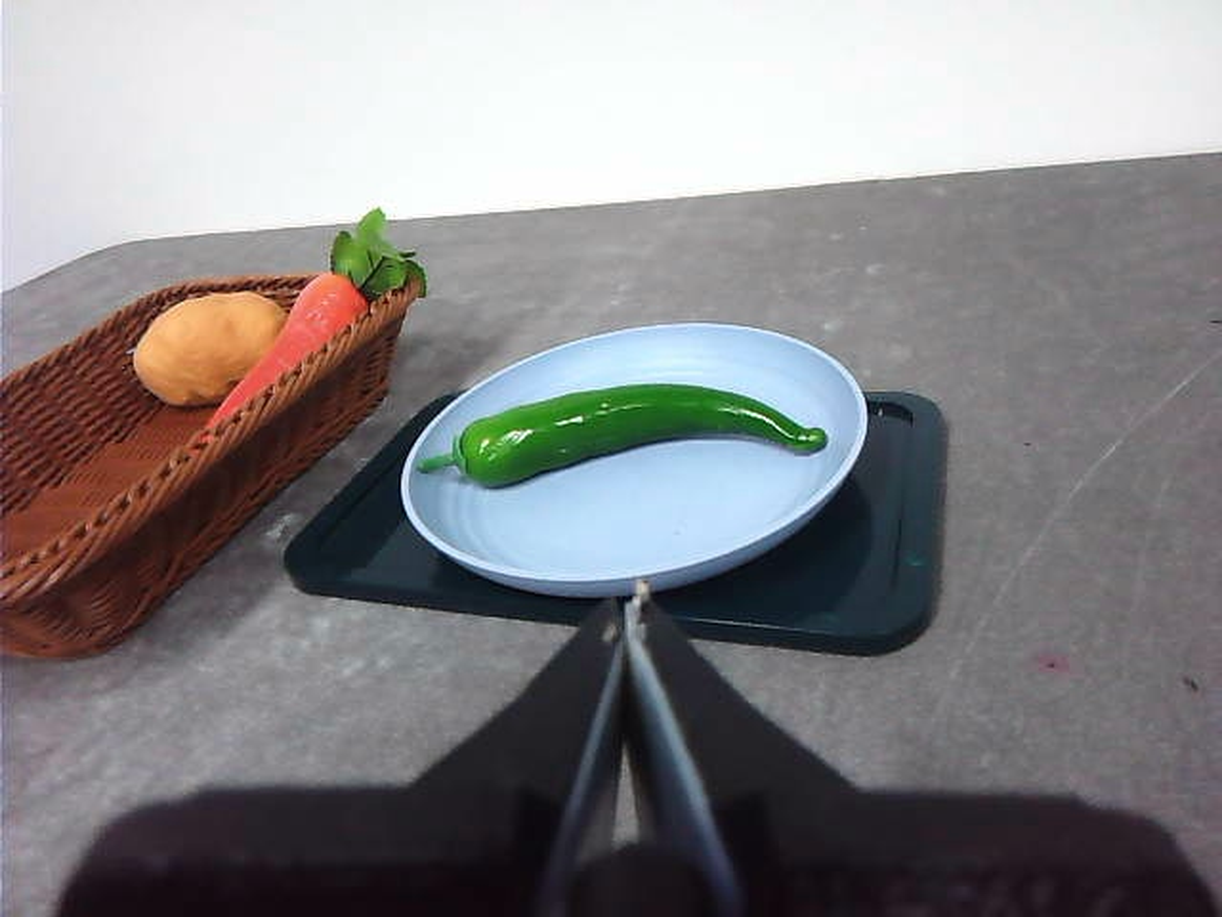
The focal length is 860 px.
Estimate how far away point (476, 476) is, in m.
0.38
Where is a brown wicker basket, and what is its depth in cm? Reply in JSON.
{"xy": [121, 497], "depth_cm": 31.6}
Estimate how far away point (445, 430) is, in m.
0.40
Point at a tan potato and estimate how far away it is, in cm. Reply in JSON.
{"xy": [205, 342], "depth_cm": 47.1}
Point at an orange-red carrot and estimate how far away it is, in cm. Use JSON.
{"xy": [329, 304], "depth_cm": 45.4}
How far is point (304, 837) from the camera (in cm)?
5.4
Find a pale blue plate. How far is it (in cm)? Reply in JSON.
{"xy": [673, 514], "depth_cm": 35.1}
